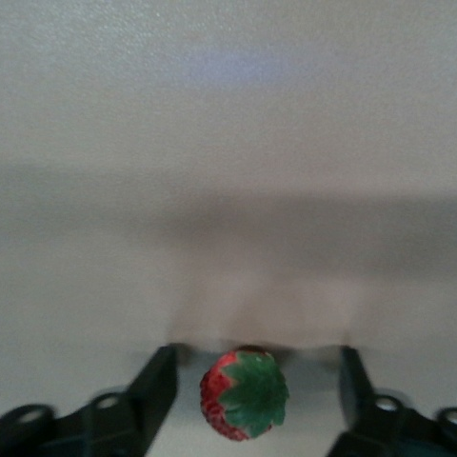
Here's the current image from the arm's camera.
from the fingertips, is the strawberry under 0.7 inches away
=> no
